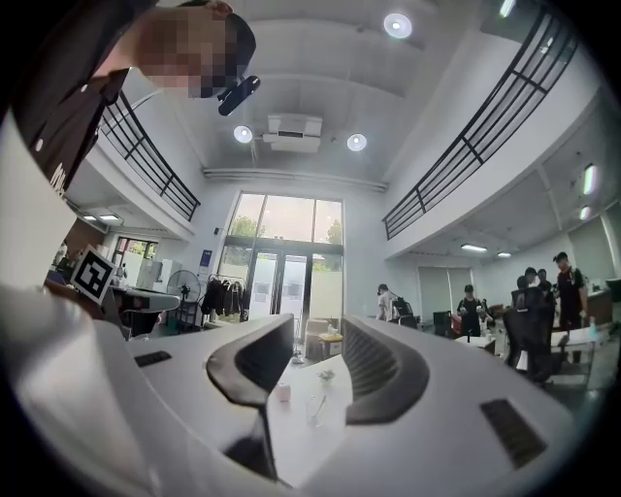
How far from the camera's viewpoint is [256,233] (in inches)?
161.14

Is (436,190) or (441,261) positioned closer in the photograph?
(436,190)

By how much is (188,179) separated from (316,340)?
5.579 meters

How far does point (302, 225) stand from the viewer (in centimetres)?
432.8

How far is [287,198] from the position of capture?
4640 millimetres

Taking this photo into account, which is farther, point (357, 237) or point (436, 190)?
point (357, 237)

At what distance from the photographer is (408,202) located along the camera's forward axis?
3216 mm

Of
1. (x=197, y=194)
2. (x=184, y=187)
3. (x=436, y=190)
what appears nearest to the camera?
(x=436, y=190)

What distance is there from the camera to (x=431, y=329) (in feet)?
9.014

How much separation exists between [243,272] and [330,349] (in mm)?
2901

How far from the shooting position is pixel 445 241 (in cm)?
291.3

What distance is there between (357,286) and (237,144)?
577.4 cm

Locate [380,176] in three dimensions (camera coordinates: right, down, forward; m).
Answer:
(2.149, -2.219, 4.213)

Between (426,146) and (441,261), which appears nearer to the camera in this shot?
(426,146)

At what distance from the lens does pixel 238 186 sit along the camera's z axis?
4390 mm

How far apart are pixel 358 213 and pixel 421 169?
6.929 ft

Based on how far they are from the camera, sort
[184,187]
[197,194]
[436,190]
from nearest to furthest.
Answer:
[436,190], [184,187], [197,194]

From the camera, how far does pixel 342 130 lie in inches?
143.34

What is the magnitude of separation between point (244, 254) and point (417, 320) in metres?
5.183

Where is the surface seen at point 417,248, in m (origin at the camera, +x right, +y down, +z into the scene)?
(2.877, 0.106, 3.566)

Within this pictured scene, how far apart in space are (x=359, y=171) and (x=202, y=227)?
5.380 m

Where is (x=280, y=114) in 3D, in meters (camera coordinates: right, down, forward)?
(-0.822, -3.268, 2.875)

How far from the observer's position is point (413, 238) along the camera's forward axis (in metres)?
2.772
